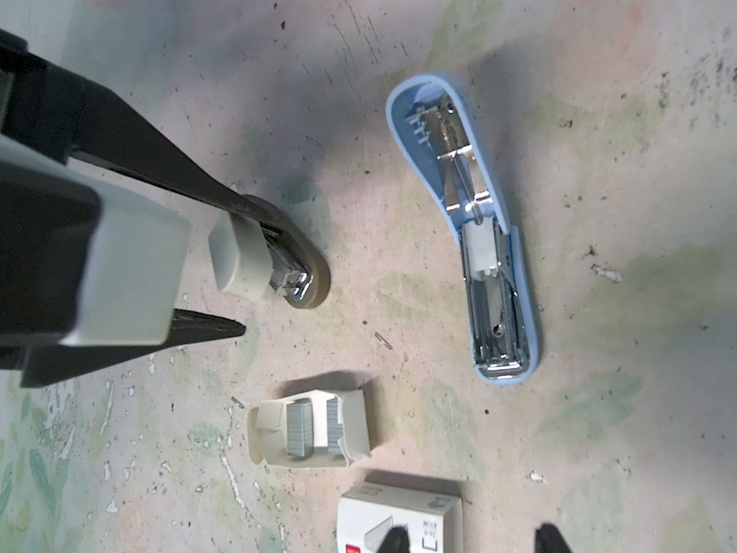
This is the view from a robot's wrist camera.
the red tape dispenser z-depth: Can't see any red tape dispenser
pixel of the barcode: Not in frame
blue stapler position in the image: <473, 231>
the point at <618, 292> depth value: 0.14 m
